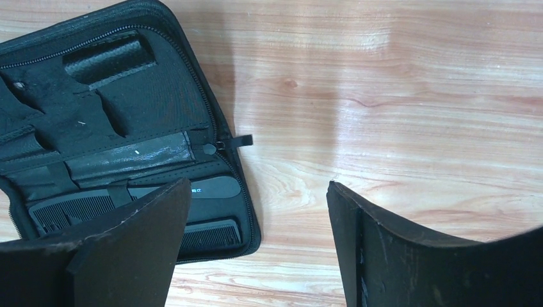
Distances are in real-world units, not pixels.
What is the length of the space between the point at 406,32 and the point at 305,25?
7.0cm

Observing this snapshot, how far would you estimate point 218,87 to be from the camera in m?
0.213

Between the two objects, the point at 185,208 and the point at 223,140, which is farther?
the point at 223,140

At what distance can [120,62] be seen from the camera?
17.1 centimetres

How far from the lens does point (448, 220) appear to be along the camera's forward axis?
0.225 meters

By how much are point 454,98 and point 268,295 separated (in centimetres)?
23.3

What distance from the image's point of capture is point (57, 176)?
239mm

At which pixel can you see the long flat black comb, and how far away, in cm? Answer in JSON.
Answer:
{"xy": [214, 189], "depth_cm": 22.5}

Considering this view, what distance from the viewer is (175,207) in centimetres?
12.6

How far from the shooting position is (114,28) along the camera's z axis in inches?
6.15

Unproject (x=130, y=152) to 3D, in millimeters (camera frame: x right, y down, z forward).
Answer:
(-114, 0, 225)

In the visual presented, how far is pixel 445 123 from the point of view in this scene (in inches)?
8.02

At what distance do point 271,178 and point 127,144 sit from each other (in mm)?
120

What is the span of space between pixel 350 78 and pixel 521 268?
18.0 cm

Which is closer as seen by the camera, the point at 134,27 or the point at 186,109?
the point at 134,27

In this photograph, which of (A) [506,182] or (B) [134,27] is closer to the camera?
(B) [134,27]

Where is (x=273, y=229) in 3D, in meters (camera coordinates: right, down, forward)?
(0.004, 0.069, 0.244)

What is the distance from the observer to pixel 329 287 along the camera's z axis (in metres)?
0.255
